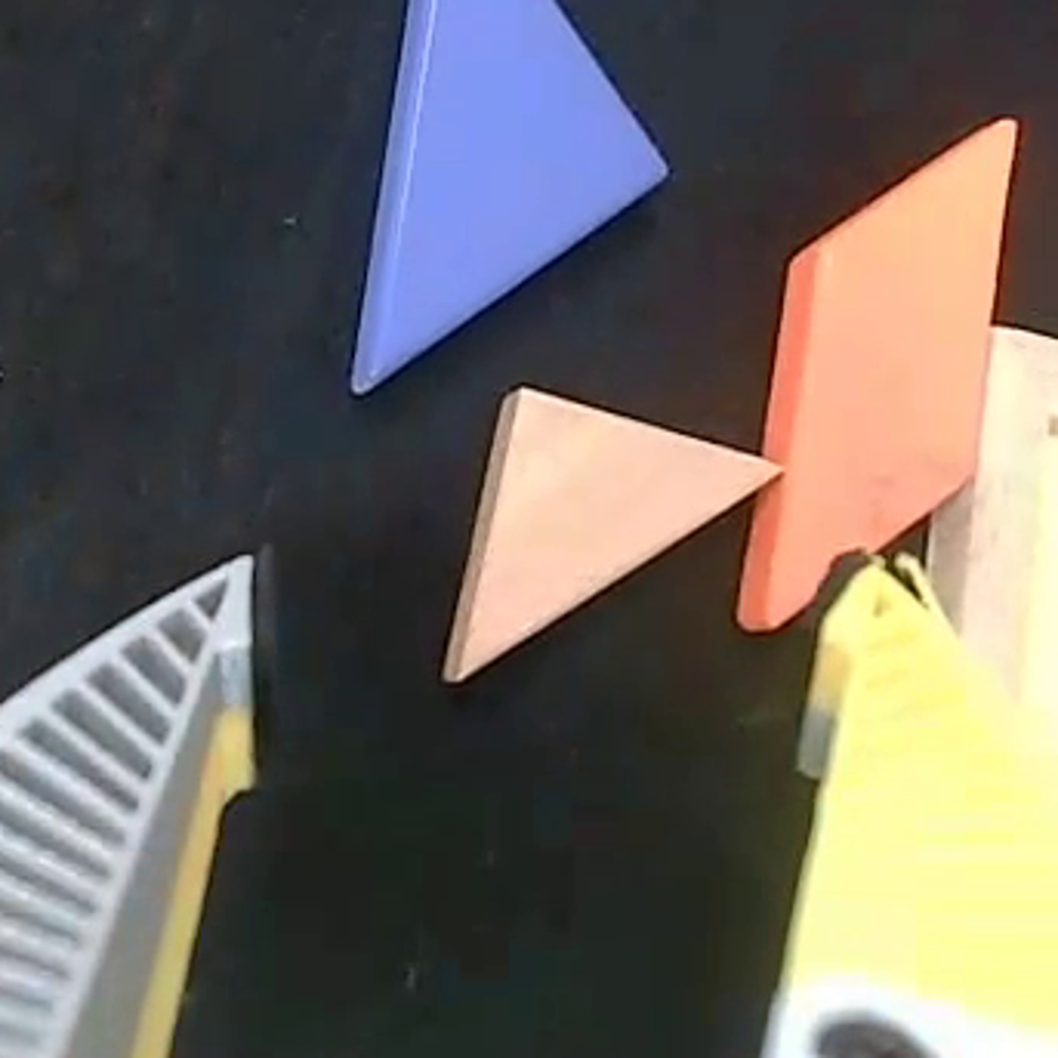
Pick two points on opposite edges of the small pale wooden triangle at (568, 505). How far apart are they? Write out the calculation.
Actual size ≈ 2.5 cm
Endpoints: (504, 404), (615, 578)
Size in the image = sqrt((615 - 504)^2 + (578 - 404)^2) = 206 px
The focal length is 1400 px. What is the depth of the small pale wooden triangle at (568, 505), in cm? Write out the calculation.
Depth = focal length * actual size / size in the image = 1400 * 2.5 / 206 = 17.0 cm
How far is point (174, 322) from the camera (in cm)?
16.2
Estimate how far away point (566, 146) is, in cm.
16.7
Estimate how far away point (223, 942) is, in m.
0.154
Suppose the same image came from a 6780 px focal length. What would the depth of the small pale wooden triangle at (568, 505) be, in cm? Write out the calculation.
Depth = focal length * actual size / size in the image = 6780 * 2.5 / 206 = 82.3 cm
